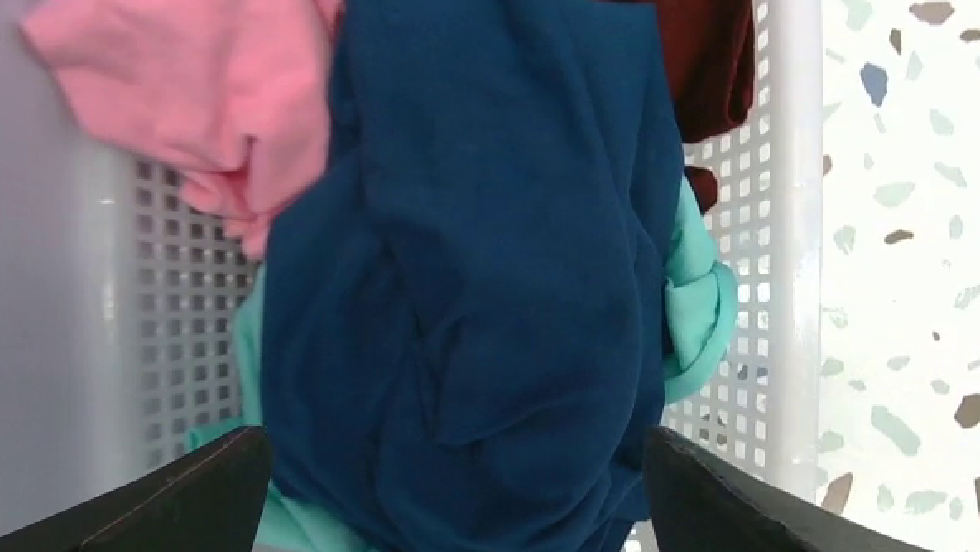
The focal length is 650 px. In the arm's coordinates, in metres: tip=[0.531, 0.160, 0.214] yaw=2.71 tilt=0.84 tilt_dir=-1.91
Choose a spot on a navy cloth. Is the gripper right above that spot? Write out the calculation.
Navy cloth: pixel (462, 335)
Spot straight below the gripper: (485, 400)
Gap right in the picture ≈ -0.007 m
Gap up in the picture ≈ 0.023 m
Picture right, in the arm's axes = (cos(yaw), sin(yaw)) = (cos(2.71), sin(2.71)) = (-0.908, 0.418)
Picture up, in the arm's axes = (-sin(yaw), cos(yaw)) = (-0.418, -0.908)
Move = gap right × picture right + gap up × picture up = -0.007 × (-0.908, 0.418) + 0.023 × (-0.418, -0.908) = (-0.003, -0.024) m
Goal = tip + move = (0.531, 0.160) + (-0.003, -0.024) = (0.528, 0.136) m
Distance to move = √((-0.003)² + (-0.024)²) = 0.024 m
Lined up (within 0.02 m)? 0.024 ≥ 0.02, so no
